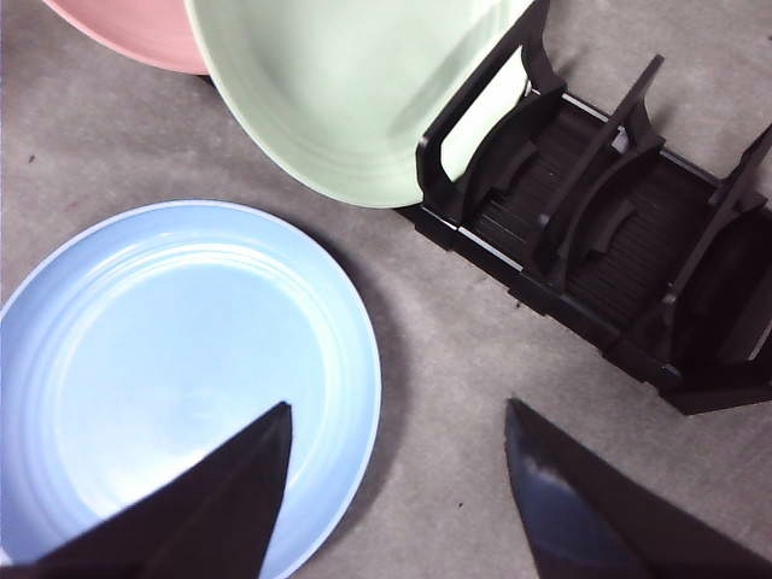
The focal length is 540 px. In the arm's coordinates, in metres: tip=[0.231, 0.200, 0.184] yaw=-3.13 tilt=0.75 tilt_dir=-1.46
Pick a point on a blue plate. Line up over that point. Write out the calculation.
Blue plate: at (182, 363)
Going straight down, the gripper lands at: (422, 464)
Gap right in the image ≈ -0.123 m
Gap up in the image ≈ 0.047 m
Image right, in the arm's axes = (cos(yaw), sin(yaw)) = (cos(-3.13), sin(-3.13)) = (-1.000, -0.012)
Image up, in the arm's axes = (-sin(yaw), cos(yaw)) = (0.012, -1.000)
Move = gap right × image right + gap up × image up = -0.123 × (-1.000, -0.012) + 0.047 × (0.012, -1.000) = (0.124, -0.046) m
New position = tip + move = (0.231, 0.200) + (0.124, -0.046) = (0.355, 0.154) m
Length of the move = √(0.124² + (-0.046)²) = 0.132 m
Lined up to begin with (within 0.02 m)? 0.132 ≥ 0.02, so no
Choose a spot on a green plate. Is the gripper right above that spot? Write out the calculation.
Green plate: at (351, 85)
Going straight down, the gripper lands at: (422, 464)
Gap right in the image ≈ -0.033 m
Gap up in the image ≈ 0.176 m
Image right, in the arm's axes = (cos(yaw), sin(yaw)) = (cos(-3.13), sin(-3.13)) = (-1.000, -0.012)
Image up, in the arm's axes = (-sin(yaw), cos(yaw)) = (0.012, -1.000)
Move = gap right × image right + gap up × image up = -0.033 × (-1.000, -0.012) + 0.176 × (0.012, -1.000) = (0.035, -0.176) m
New position = tip + move = (0.231, 0.200) + (0.035, -0.176) = (0.266, 0.024) m
Length of the move = √(0.035² + (-0.176)²) = 0.179 m
Lined up (within 0.02 m)? 0.179 ≥ 0.02, so no
